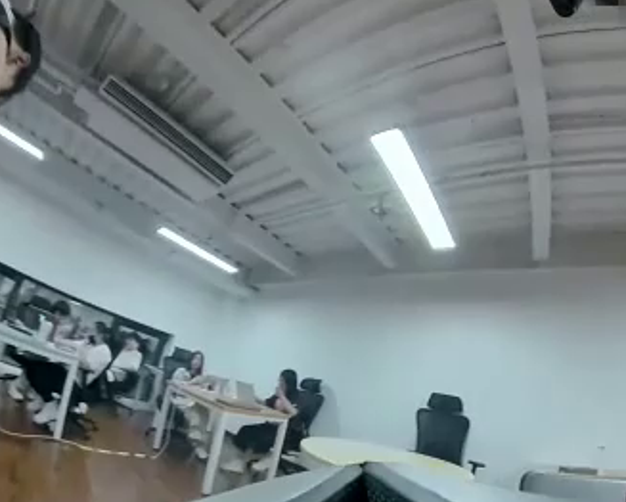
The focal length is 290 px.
Prompt: Pixel (x=416, y=397) and pixel (x=510, y=148): which is further from the camera? Reply in plain English.
Response: Of pixel (x=416, y=397) and pixel (x=510, y=148), the one farther from the camera is pixel (x=416, y=397).

Prompt: Let me know the depth of pixel (x=380, y=282). Give it in feet. Reply in plain English.
Response: The depth at pixel (x=380, y=282) is 11.6 ft.

Prompt: Farther one, pixel (x=301, y=225) or pixel (x=320, y=48)? Reply in plain English.
Response: Of pixel (x=301, y=225) and pixel (x=320, y=48), the one with the larger depth is pixel (x=301, y=225).

Prompt: Tell me the distance between the camera and pixel (x=437, y=305). Give it in feet. Reply in plain English.
Response: The distance from the camera to pixel (x=437, y=305) comes out to 9.5 ft.

Prompt: Estimate the camera's range to pixel (x=582, y=290). Give it in feet. Reply in plain English.
Response: From the look of it, pixel (x=582, y=290) is 6.5 ft from the camera.

